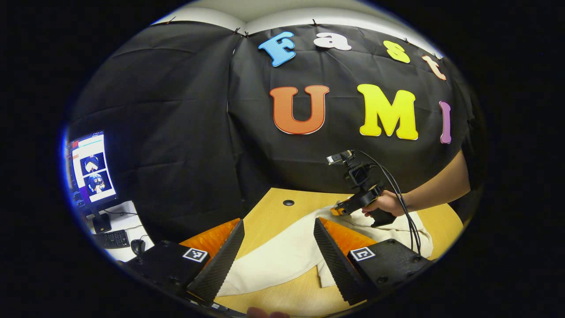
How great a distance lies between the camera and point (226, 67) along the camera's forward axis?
2.100ft

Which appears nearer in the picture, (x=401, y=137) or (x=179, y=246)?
(x=179, y=246)

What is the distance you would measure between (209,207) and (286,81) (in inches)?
37.20

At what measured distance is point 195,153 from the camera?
652 millimetres

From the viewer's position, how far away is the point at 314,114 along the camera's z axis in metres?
0.655

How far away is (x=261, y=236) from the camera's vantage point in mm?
392

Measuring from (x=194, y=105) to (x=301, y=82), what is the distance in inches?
22.94

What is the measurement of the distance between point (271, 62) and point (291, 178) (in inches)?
31.65

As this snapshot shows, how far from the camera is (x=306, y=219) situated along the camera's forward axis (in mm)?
468

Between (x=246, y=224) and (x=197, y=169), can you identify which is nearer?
(x=246, y=224)

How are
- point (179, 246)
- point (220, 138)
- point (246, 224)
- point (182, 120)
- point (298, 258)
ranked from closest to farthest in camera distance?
point (179, 246) → point (298, 258) → point (246, 224) → point (182, 120) → point (220, 138)

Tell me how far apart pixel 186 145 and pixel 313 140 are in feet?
2.158

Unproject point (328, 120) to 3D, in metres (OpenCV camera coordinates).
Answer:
(0.229, -0.229, 0.634)

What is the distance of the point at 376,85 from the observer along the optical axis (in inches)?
18.65

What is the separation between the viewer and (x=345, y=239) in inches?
3.58

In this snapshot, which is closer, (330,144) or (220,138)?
(330,144)

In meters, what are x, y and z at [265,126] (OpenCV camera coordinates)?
(-0.090, -0.222, 0.746)

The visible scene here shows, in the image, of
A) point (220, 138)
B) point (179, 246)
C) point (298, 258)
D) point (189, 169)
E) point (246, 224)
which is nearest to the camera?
point (179, 246)

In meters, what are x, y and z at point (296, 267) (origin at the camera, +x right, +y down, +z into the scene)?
(0.039, 0.307, 0.262)

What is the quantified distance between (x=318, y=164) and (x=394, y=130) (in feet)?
1.476

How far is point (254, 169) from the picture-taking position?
2.831 feet

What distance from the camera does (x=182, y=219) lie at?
628 millimetres

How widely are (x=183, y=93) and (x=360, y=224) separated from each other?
40.33 inches
